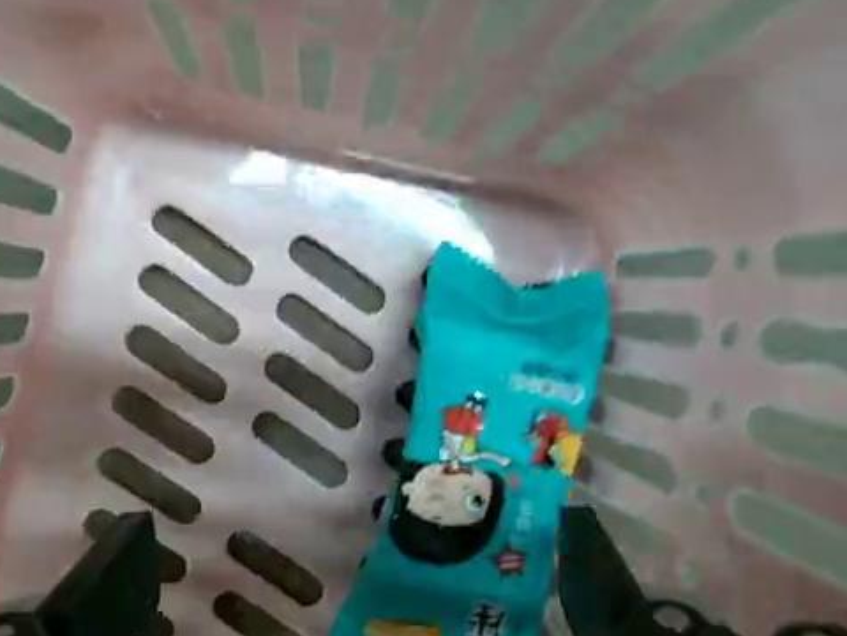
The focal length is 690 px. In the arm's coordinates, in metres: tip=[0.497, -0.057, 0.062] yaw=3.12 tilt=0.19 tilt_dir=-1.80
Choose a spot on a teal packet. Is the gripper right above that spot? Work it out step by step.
Teal packet: pixel (440, 615)
Going straight down, the gripper lands at: (367, 467)
Gap right in the picture ≈ 0.019 m
Gap up in the picture ≈ -0.032 m
Picture right, in the arm's axes = (cos(yaw), sin(yaw)) = (cos(3.12), sin(3.12)) = (-1.000, 0.022)
Picture up, in the arm's axes = (-sin(yaw), cos(yaw)) = (-0.022, -1.000)
Move = gap right × picture right + gap up × picture up = 0.019 × (-1.000, 0.022) + (-0.032) × (-0.022, -1.000) = (-0.018, 0.032) m
Goal = tip + move = (0.497, -0.057) + (-0.018, 0.032) = (0.479, -0.025) m
Length of the move = √((-0.018)² + 0.032²) = 0.037 m
Lined up (within 0.02 m)? 0.037 ≥ 0.02, so no
